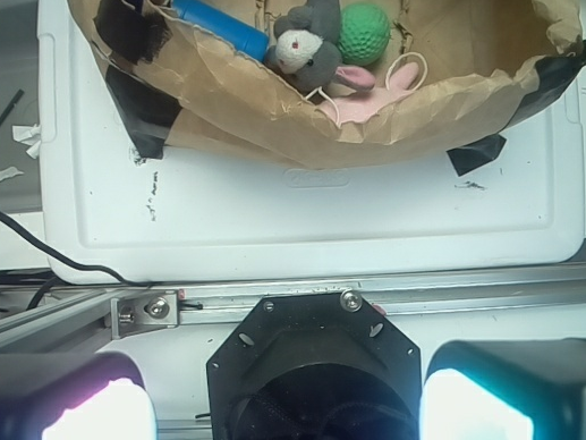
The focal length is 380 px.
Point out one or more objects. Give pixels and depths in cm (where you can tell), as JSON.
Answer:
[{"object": "pink plush rabbit", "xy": [382, 90], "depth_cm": 26.3}, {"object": "blue cylinder", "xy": [218, 24]}, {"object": "white board", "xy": [303, 206], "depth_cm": 29.2}, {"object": "aluminium rail", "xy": [382, 298]}, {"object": "green ball", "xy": [364, 33], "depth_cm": 25.8}, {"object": "shallow brown paper-bag nest", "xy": [268, 92], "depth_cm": 16.5}]

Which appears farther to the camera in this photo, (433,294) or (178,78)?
(433,294)

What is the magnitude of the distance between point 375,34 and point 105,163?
0.228 metres

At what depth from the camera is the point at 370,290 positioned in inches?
11.25

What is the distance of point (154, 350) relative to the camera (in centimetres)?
29.3

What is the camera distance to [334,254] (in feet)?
0.948

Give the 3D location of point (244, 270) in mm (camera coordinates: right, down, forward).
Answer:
(-38, 39, 291)

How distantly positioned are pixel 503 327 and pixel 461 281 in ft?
0.166

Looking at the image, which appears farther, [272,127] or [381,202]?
[381,202]

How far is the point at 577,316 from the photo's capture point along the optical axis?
286 mm

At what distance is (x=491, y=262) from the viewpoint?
284 millimetres

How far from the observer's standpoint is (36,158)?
1.043 feet

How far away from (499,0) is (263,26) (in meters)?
0.180

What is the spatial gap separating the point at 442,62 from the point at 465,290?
0.176 metres

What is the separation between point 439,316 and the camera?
287 mm

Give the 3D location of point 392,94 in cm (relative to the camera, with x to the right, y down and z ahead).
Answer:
(6.9, -8.7, 26.5)

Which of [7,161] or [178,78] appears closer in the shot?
[178,78]

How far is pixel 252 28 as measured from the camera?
0.252 meters
